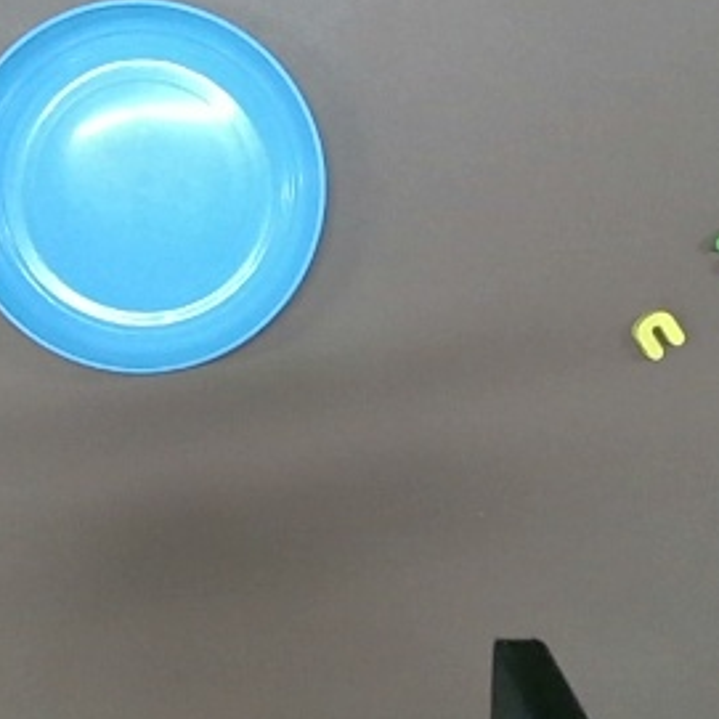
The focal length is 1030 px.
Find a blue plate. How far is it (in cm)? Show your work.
Position in the image: (139, 163)
Opposite edges: (139, 1), (139, 372)
Span in the image = 372 - 1 = 371 px
Real span ≈ 19.6 cm
Distance = focal length * real span / span in the image = 1030 * 19.6 / 371 = 54.4 cm
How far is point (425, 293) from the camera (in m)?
0.58
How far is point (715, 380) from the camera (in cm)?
58.6
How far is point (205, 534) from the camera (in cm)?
58.7
